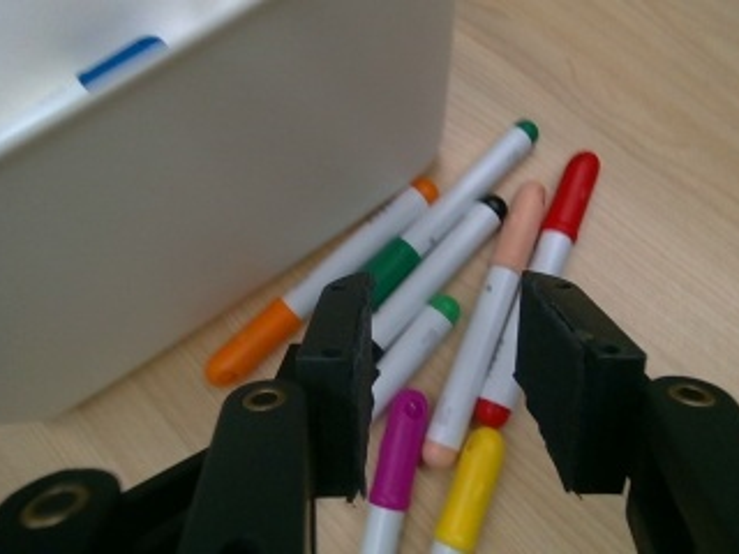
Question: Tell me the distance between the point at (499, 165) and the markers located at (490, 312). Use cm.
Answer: Roughly 7.2 cm.

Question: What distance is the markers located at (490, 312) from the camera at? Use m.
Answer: Roughly 0.213 m.

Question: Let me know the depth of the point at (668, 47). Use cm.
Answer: Roughly 25.8 cm.

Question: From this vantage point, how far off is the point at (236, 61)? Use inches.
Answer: Roughly 4.5 in.

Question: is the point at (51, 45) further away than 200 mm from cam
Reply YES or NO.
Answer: YES.

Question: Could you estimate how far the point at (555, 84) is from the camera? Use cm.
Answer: Roughly 25.8 cm.

